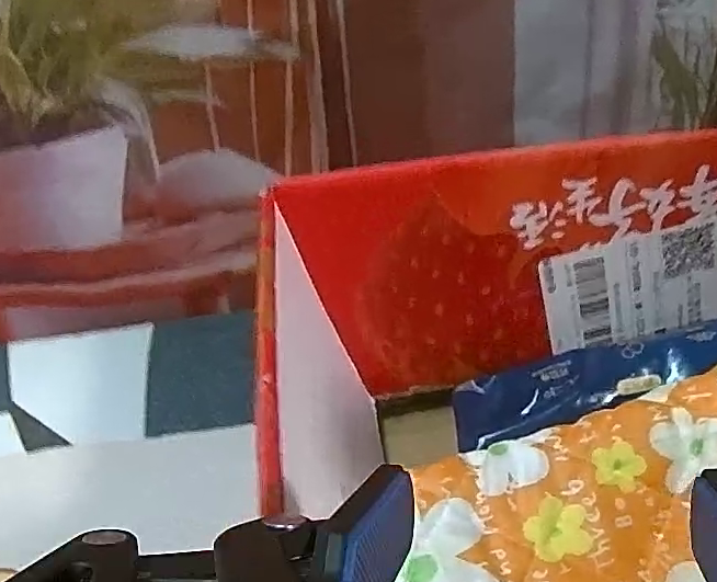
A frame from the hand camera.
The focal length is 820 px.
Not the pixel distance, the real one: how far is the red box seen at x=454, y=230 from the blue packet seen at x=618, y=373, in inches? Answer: approx 3.2 in
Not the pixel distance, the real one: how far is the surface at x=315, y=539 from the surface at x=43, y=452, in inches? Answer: approx 12.5 in
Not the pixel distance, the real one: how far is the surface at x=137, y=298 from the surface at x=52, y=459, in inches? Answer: approx 8.7 in
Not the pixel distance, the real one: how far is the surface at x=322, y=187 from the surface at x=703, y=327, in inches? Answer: approx 6.3 in
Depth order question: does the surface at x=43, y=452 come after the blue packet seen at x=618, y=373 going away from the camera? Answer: yes
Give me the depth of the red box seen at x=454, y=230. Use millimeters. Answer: Looks like 305 mm.
